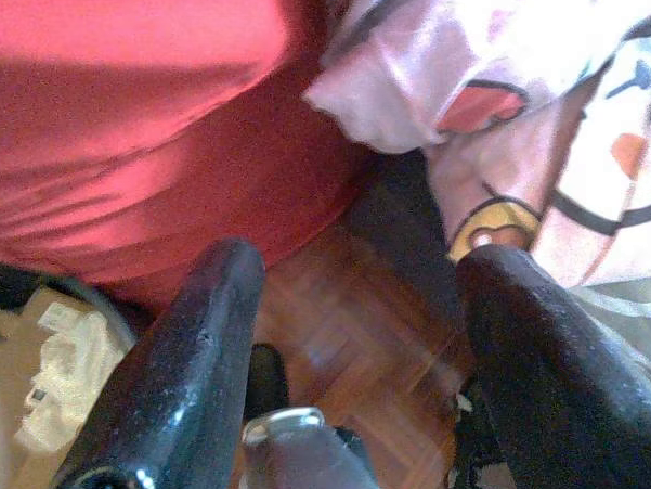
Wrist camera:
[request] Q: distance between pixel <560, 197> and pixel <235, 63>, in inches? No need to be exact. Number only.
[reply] 8
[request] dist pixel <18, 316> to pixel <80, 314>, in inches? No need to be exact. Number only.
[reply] 3
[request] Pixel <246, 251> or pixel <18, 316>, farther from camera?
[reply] pixel <18, 316>
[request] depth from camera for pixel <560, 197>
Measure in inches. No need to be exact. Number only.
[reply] 11
